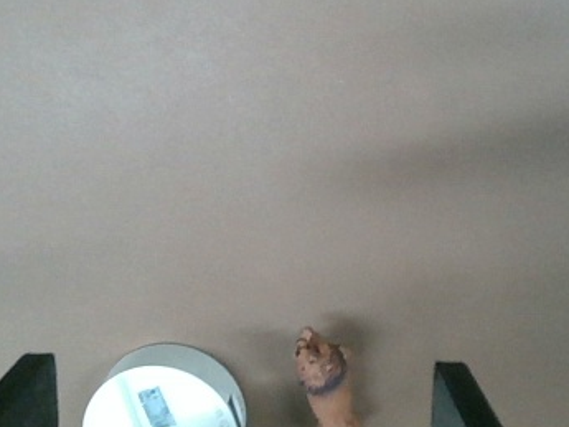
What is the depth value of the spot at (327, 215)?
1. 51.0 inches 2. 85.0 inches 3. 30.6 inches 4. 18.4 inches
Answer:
4. 18.4 inches
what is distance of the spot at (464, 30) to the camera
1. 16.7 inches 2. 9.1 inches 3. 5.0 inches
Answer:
1. 16.7 inches
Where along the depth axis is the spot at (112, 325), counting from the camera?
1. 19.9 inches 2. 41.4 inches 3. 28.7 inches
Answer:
1. 19.9 inches
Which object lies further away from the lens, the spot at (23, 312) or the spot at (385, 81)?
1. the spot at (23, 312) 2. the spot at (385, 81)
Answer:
1. the spot at (23, 312)
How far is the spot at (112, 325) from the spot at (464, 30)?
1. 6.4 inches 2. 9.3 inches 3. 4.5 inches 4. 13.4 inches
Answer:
4. 13.4 inches
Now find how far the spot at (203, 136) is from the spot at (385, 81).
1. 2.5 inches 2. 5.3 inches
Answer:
2. 5.3 inches
